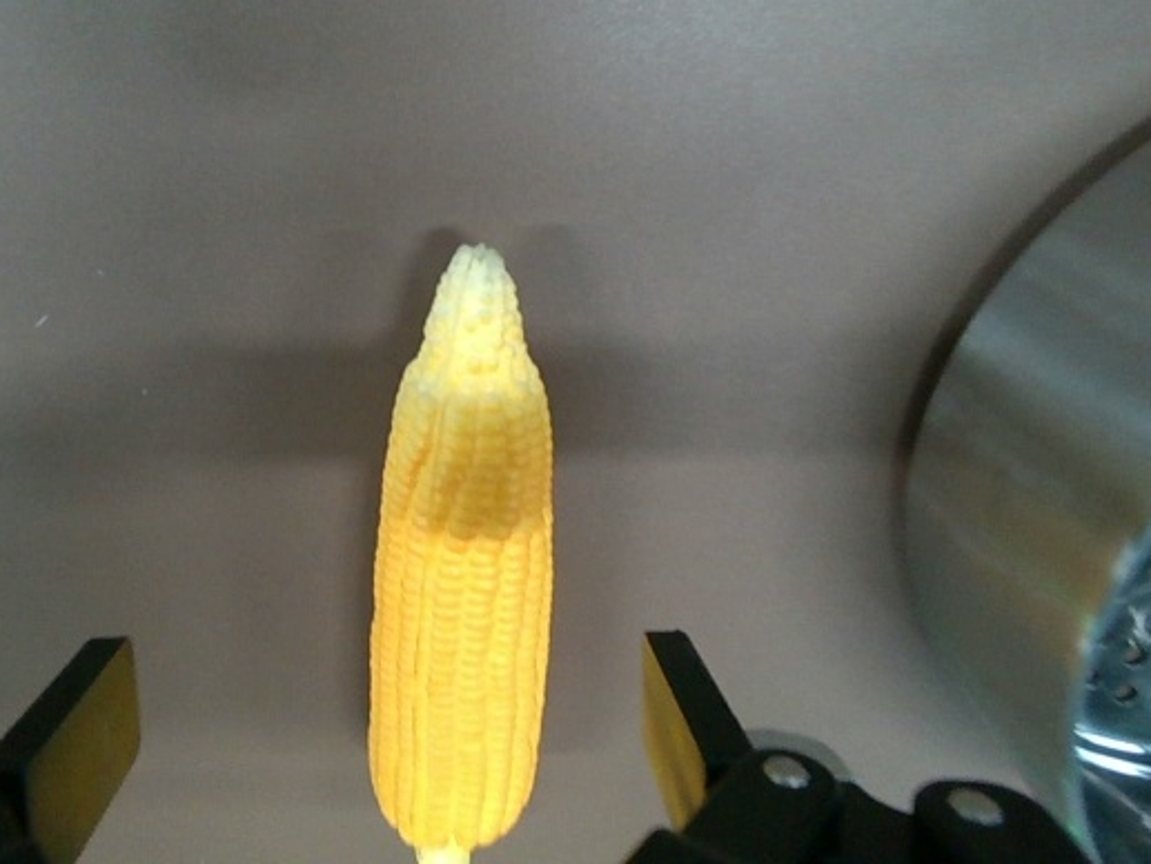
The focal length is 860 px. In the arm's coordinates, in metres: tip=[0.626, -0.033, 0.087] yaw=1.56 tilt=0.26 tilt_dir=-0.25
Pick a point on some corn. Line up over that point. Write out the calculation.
Corn: at (464, 597)
Spot straight below the gripper: (412, 516)
Gap right in the picture ≈ 0.012 m
Gap up in the picture ≈ -0.022 m
Picture right, in the arm's axes = (cos(yaw), sin(yaw)) = (cos(1.56), sin(1.56)) = (0.011, 1.000)
Picture up, in the arm's axes = (-sin(yaw), cos(yaw)) = (-1.000, 0.011)
Move = gap right × picture right + gap up × picture up = 0.012 × (0.011, 1.000) + (-0.022) × (-1.000, 0.011) = (0.022, 0.012) m
Goal = tip + move = (0.626, -0.033) + (0.022, 0.012) = (0.648, -0.021) m
Length of the move = √(0.022² + 0.012²) = 0.025 m
Lined up to begin with (within 0.02 m)? 0.025 ≥ 0.02, so no
